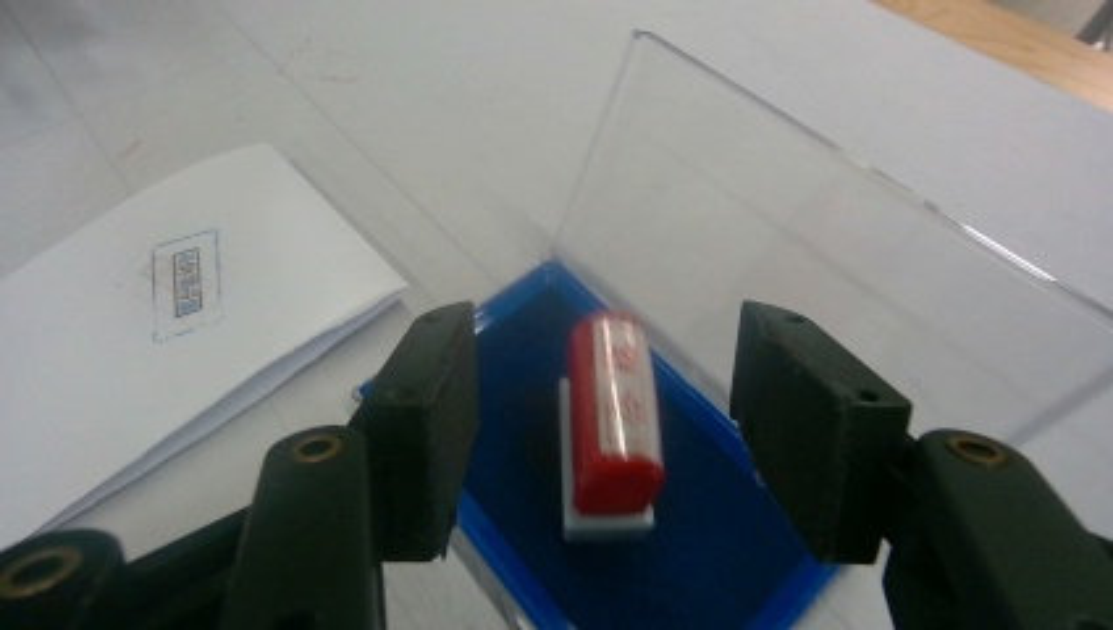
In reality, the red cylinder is 1.8 centimetres wide.
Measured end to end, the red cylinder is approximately 4.8 centimetres.
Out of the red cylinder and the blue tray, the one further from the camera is the blue tray.
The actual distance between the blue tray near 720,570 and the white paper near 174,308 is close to 19.7 centimetres.
